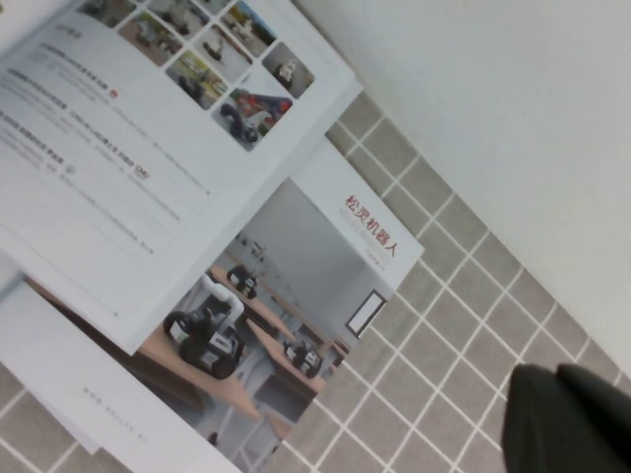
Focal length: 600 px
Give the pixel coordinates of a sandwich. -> I can't tell, because I don't see any sandwich.
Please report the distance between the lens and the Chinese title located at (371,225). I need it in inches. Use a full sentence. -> Relative to the camera, the Chinese title located at (371,225) sits at a depth of 20.5 inches.
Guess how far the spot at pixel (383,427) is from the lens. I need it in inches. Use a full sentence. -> In this image, the depth of the spot at pixel (383,427) is roughly 19.2 inches.
